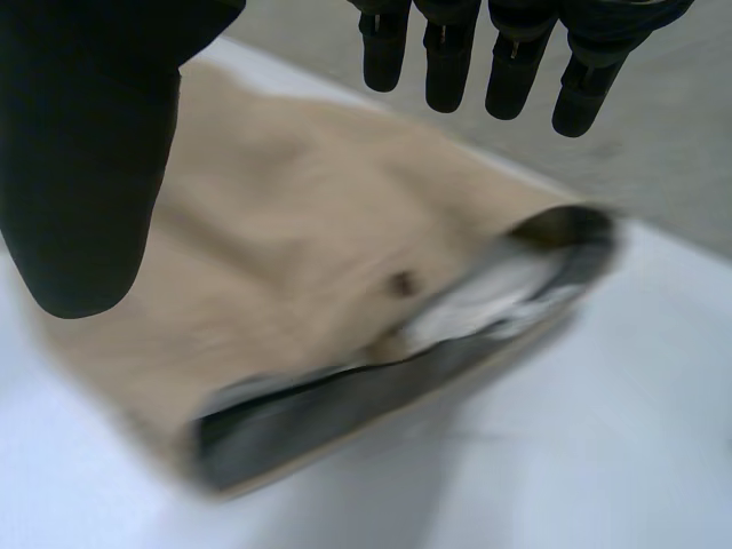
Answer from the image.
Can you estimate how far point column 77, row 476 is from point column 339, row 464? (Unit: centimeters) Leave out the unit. 12.1
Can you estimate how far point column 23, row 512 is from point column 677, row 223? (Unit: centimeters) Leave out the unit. 73.0
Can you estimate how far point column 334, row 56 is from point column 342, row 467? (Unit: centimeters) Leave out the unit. 72.4
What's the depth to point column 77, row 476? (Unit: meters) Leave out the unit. 0.200
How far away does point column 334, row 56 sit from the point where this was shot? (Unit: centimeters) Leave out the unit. 77.9
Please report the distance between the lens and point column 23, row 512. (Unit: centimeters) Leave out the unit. 18.5
